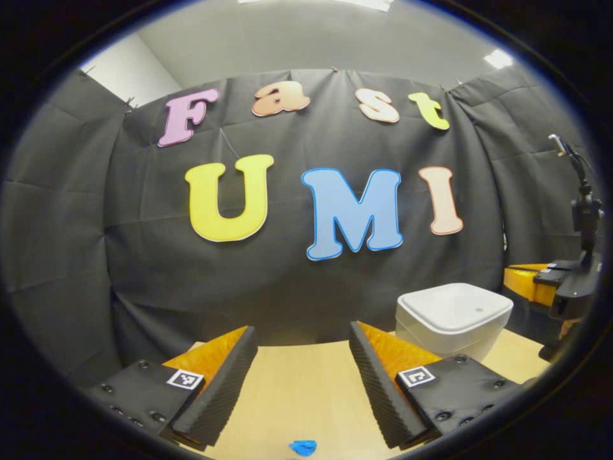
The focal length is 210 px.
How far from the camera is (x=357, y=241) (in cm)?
65.4

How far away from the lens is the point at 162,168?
0.630 m

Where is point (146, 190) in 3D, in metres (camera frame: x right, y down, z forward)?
(-0.638, -0.187, 0.619)

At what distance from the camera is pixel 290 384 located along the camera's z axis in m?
0.408

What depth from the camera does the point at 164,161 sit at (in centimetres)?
63.3

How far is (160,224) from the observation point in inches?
24.21

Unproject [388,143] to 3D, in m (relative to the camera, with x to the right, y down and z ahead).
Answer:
(0.322, -0.386, 0.687)

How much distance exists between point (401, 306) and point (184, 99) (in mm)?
1226

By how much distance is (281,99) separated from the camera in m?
0.674

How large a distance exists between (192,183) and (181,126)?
1.131ft

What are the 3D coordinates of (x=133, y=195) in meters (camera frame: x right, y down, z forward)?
(-0.723, -0.176, 0.613)

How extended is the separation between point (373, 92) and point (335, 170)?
53.1 cm

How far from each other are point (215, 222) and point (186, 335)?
520mm

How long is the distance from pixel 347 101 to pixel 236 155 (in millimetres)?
534

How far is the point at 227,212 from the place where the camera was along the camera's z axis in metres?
0.637

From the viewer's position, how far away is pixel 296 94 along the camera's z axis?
67.9 centimetres

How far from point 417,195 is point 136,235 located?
1109mm

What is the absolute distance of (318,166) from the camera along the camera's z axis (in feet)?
2.184
